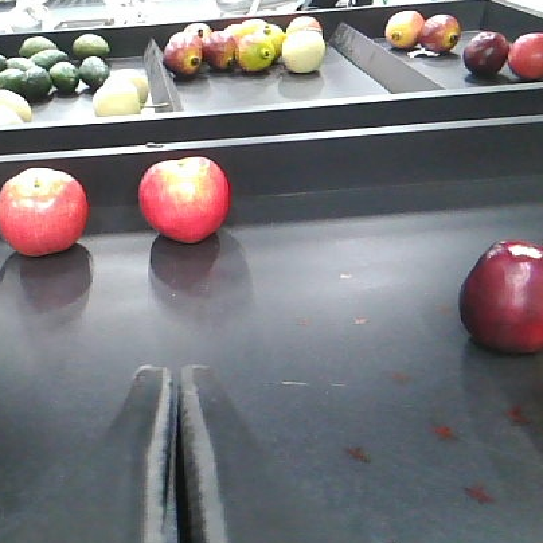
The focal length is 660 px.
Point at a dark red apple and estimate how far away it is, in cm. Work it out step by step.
Location: (516, 297)
Opposite edges: (514, 241), (514, 352)
Apparent span = 352 - 241 = 111 px
True span ≈ 8.5 cm
Depth = focal length * true span / apparent span = 660 * 8.5 / 111 = 50.5 cm
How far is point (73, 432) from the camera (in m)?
0.489
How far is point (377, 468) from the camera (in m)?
0.437
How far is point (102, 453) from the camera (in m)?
0.087
